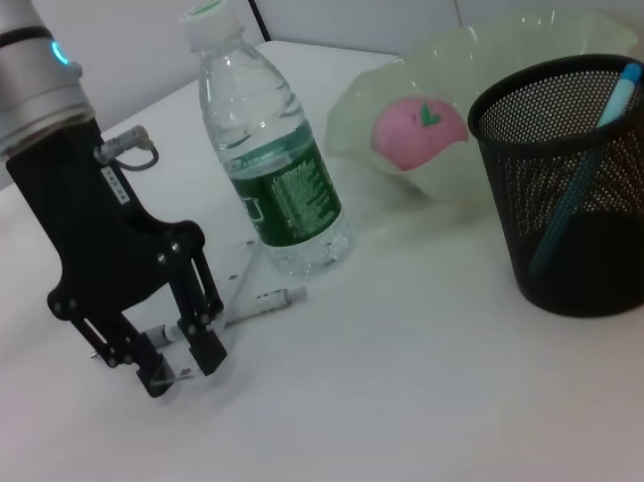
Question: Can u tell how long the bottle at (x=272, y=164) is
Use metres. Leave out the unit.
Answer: 0.178

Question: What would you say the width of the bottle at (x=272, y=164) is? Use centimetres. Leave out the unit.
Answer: 5.8

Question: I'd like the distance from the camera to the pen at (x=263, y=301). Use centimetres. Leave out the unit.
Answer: 43.6

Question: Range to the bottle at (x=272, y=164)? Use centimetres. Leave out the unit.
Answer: 40.9

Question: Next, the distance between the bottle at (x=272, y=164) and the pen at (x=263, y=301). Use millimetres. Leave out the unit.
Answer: 90

